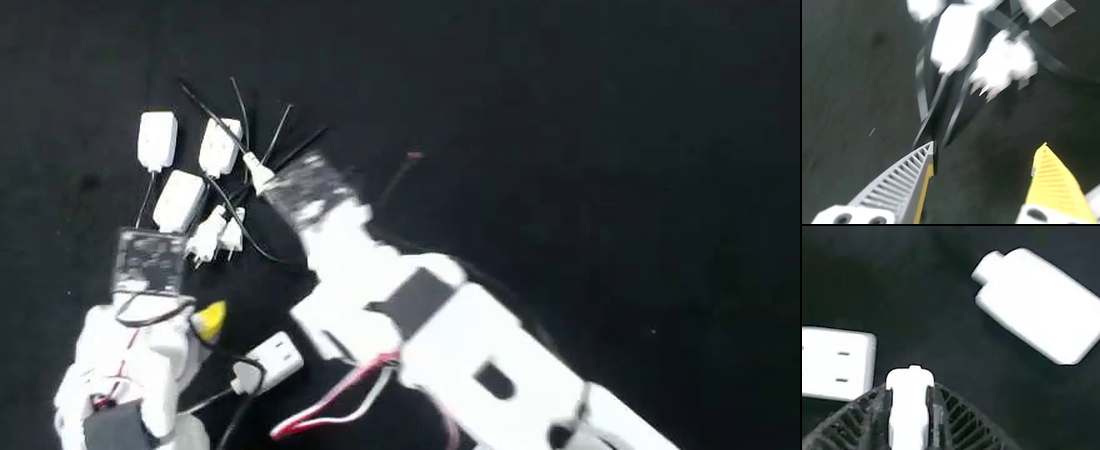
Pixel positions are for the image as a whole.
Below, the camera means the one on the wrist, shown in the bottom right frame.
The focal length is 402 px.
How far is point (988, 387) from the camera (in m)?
0.19
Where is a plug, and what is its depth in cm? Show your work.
Position in the image: (910, 431)
Edge pixels: (888, 427), (928, 425)
Apparent span = sqrt((928 - 888)^2 + (427 - 425)^2) = 40 px
Real span ≈ 1.2 cm
Distance = focal length * real span / apparent span = 402 * 1.2 / 40 = 12.1 cm
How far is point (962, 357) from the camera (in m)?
0.19
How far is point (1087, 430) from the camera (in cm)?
18.6
